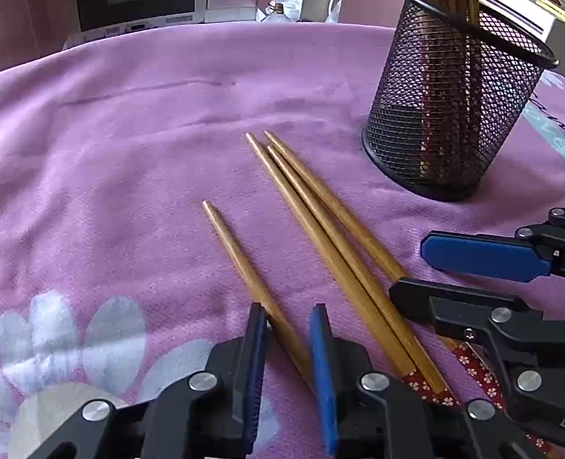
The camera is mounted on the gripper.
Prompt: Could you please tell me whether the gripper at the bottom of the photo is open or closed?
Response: It is open.

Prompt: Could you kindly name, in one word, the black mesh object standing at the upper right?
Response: Cup

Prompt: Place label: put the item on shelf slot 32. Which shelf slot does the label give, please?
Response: Slot 32

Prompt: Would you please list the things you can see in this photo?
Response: There are wooden chopsticks, a black mesh cup with more sticks in it, a purple floral cloth and black gripper fingers with blue pads.

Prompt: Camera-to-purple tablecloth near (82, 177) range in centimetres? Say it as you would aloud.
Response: Sixteen centimetres.

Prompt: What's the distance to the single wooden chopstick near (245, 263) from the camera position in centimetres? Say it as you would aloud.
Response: Fourteen centimetres.

